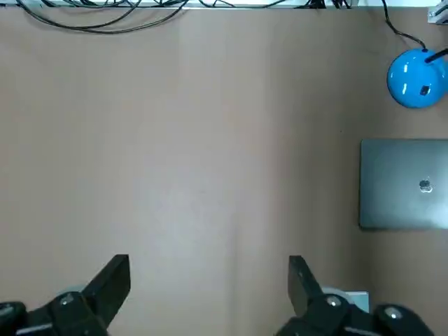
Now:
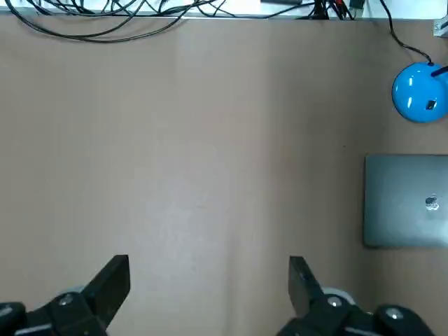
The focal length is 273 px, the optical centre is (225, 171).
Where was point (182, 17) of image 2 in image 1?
[182, 8]
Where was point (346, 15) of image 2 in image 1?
[342, 3]
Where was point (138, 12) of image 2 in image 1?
[140, 4]
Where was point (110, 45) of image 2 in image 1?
[114, 36]
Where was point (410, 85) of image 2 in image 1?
[405, 71]
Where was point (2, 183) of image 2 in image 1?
[11, 171]
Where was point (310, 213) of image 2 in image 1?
[308, 197]
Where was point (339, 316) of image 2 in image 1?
on the gripper
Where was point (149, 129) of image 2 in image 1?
[152, 117]
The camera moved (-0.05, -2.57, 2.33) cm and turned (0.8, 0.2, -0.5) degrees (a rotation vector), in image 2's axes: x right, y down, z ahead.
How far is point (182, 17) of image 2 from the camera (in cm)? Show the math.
Same point in image 1: (182, 8)
Lens distortion: small
Corrected for the turn = (182, 8) rotated by (-0.8, -0.2, 0.5) degrees = (183, 13)
Parallax in y = 13 - 17 = -4 px, too small to triangulate
Estimated depth: about 65.4 cm
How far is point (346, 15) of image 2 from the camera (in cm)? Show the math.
Same point in image 1: (342, 3)
Lens distortion: small
Corrected for the turn = (342, 3) rotated by (-0.8, -0.2, 0.5) degrees = (341, 9)
Parallax in y = 9 - 15 = -6 px, too small to triangulate
Estimated depth: about 64.6 cm
